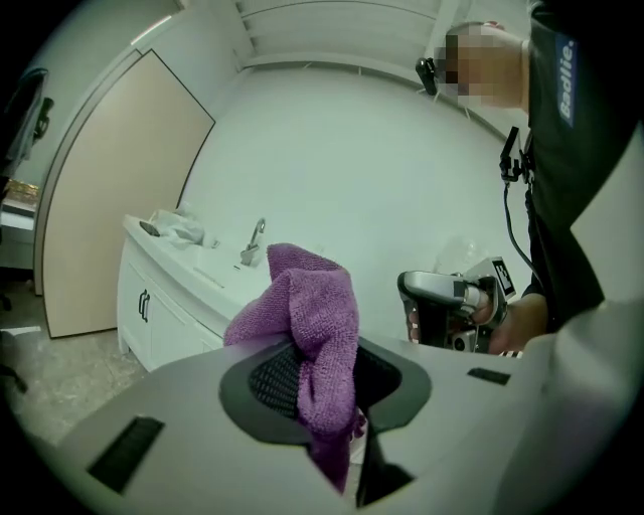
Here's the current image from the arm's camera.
<question>Which is farther away in this picture, the spot at pixel 340,145 or the spot at pixel 421,293?</question>
<answer>the spot at pixel 340,145</answer>
<question>Camera-to-spot at pixel 224,305 range?</question>
<answer>about 30.3 centimeters</answer>
<question>distance between the spot at pixel 224,305 and the spot at pixel 340,145?</question>
<answer>about 108.6 centimeters</answer>
<question>Give the depth of the spot at pixel 307,163 relative to the camera.</question>
<answer>about 89.0 centimeters</answer>
<question>If I'm looking through this camera, how far away is the spot at pixel 213,190?</question>
<answer>about 94.3 centimeters</answer>
<question>distance from camera to the spot at pixel 361,259?</question>
<answer>about 80.8 centimeters</answer>
<question>From this vantage point, how far off is the spot at pixel 423,275?</question>
<answer>about 14.8 centimeters</answer>
<question>How far does the spot at pixel 423,275 sit from the spot at pixel 361,259?</question>
<answer>about 66.8 centimeters</answer>
